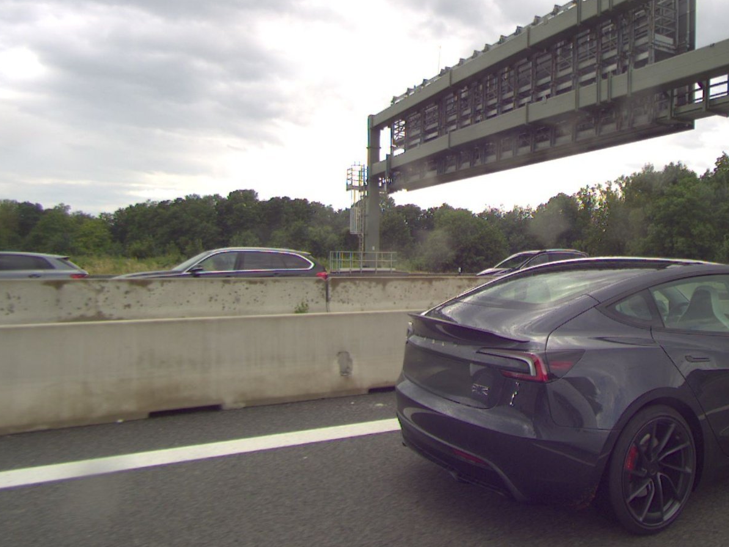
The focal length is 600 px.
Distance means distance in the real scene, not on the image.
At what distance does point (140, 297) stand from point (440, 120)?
2335 centimetres

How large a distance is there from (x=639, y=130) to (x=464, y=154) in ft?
34.3

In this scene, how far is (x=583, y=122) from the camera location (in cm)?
2247

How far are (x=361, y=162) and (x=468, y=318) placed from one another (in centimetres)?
3517

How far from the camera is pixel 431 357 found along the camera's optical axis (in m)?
3.57

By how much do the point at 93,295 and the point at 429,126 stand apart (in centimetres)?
2544

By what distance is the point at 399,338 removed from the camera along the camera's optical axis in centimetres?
370

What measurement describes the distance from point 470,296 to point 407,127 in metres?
32.5

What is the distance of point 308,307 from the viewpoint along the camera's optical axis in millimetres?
10788

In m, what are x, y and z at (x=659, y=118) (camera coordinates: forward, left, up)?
(17.71, -9.31, 4.69)

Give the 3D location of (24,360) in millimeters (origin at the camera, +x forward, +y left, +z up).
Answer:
(5312, 2669, -655)

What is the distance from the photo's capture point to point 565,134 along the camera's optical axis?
2168 centimetres

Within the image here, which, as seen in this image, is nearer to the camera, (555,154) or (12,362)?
(12,362)

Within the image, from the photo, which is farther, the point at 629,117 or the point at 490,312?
the point at 629,117

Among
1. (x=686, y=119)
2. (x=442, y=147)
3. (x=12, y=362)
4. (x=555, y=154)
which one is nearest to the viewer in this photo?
(x=12, y=362)

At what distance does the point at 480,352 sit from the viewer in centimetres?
274

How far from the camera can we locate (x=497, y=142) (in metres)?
25.7

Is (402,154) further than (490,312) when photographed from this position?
Yes

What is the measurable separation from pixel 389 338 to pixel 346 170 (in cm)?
3549

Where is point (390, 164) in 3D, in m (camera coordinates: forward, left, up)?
(34.39, -1.58, 6.02)

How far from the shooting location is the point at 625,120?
1860cm

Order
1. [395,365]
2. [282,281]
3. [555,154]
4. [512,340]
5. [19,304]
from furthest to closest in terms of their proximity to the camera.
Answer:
[555,154] > [282,281] > [19,304] > [395,365] > [512,340]

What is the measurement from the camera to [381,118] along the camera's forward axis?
35800 millimetres
